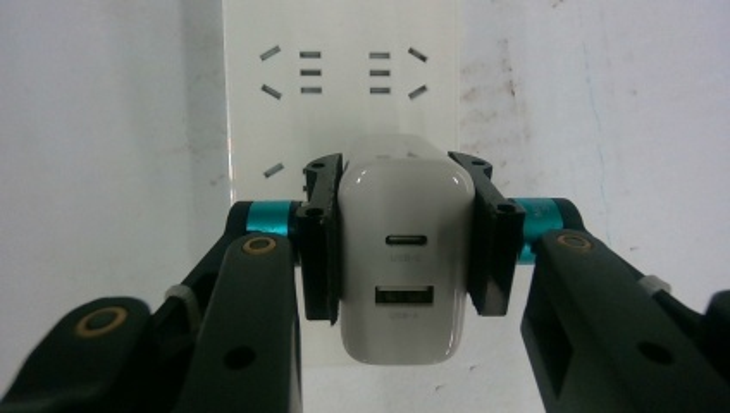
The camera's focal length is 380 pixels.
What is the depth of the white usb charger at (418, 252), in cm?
9.5
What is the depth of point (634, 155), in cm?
18.1
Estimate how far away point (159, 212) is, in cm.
16.3
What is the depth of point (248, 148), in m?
0.136
